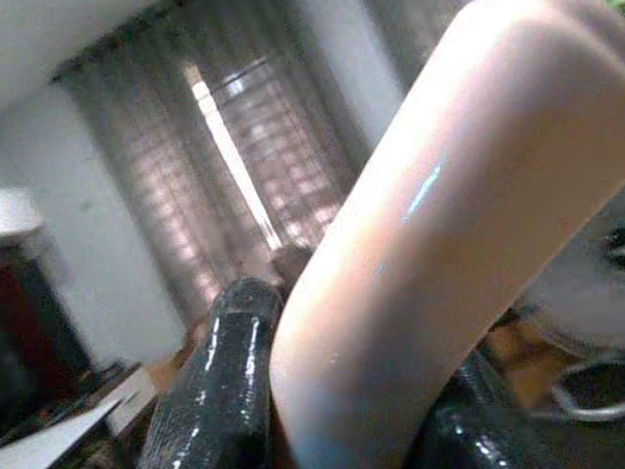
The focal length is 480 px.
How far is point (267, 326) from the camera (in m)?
0.072
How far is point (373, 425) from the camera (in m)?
0.062
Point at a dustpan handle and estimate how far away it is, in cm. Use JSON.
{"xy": [440, 240], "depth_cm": 5.6}
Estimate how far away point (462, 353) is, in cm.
6.0
